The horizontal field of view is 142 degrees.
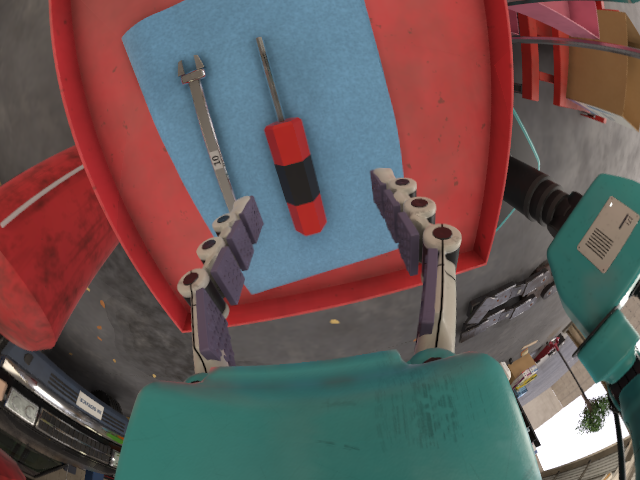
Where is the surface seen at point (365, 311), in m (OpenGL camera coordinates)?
(0.270, -0.424, -1.476)

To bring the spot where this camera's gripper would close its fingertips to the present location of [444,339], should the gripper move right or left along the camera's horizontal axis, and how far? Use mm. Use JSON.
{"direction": "right", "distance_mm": 38}

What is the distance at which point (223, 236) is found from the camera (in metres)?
0.12

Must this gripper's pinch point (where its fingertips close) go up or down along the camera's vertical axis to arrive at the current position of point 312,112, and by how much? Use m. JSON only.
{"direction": "up", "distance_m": 0.086}

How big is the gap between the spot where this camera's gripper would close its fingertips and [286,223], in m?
0.10

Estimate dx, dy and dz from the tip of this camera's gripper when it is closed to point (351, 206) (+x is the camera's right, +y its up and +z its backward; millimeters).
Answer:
(34, 14, -99)

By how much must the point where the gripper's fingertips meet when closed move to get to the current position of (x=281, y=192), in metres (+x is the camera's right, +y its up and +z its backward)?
(-0.031, 0.025, -0.081)

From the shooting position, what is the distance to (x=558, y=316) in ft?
8.12

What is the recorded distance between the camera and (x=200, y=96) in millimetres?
166

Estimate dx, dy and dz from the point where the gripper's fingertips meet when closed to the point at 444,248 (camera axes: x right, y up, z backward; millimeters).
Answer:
(46, -21, 66)

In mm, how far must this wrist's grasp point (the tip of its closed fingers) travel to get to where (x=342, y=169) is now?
92

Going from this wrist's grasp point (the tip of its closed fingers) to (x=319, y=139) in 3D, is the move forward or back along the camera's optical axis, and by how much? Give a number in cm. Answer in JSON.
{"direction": "forward", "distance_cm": 5.9}

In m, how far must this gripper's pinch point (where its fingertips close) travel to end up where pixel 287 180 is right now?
0.06

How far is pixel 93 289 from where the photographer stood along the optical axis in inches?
43.64

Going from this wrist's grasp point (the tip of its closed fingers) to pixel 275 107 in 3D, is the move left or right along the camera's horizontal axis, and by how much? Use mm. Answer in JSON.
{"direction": "left", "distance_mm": 30}

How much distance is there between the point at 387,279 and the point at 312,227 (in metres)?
0.13

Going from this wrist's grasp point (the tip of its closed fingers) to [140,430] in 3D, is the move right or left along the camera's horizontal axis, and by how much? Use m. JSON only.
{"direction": "left", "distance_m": 0.034}

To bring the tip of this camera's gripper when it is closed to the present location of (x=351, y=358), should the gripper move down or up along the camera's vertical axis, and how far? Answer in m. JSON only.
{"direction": "down", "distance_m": 0.042}

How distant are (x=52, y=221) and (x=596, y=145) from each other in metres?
2.88

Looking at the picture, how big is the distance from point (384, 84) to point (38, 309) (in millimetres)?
702
